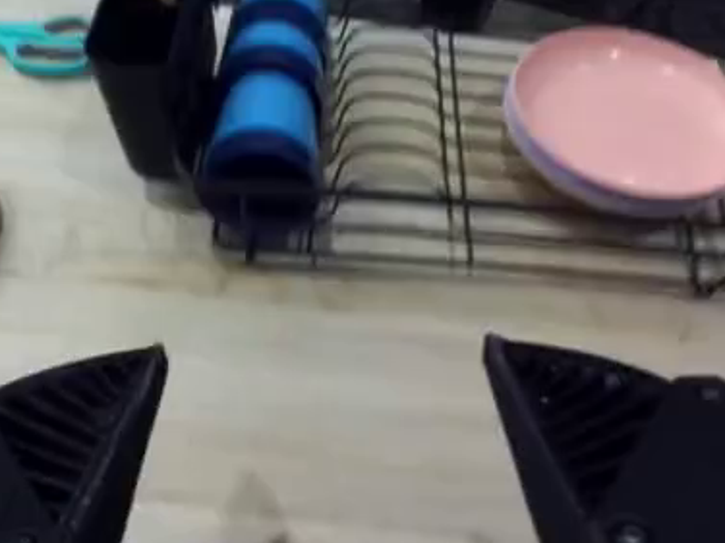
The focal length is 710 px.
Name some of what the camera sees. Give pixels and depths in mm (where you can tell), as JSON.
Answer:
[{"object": "pink plate", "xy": [633, 116], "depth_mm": 566}, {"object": "blue roll", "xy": [265, 60], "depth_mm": 470}, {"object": "black utensil cup", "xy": [149, 58]}]

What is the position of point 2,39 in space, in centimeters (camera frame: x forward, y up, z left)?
(57.9, 19.5, 30.2)

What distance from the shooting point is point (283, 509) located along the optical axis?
392 millimetres

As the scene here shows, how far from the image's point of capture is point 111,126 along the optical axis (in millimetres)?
548

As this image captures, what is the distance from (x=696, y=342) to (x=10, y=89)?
551 mm

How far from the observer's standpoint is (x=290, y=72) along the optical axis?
47.5cm

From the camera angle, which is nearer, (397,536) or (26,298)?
(397,536)

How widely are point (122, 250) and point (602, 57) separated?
404mm

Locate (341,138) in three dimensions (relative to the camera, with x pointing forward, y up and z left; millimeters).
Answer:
(566, 106, 18)

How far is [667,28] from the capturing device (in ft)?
7.521

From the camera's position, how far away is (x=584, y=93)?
0.574 meters

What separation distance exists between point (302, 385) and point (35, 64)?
355 millimetres

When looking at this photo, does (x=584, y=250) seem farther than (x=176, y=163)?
Yes

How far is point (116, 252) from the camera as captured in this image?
47.9cm

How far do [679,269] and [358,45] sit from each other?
325 mm

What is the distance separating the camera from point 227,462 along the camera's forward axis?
40.3 centimetres

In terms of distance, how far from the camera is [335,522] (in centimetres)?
39.1

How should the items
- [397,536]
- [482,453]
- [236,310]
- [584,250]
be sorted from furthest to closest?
[584,250], [236,310], [482,453], [397,536]
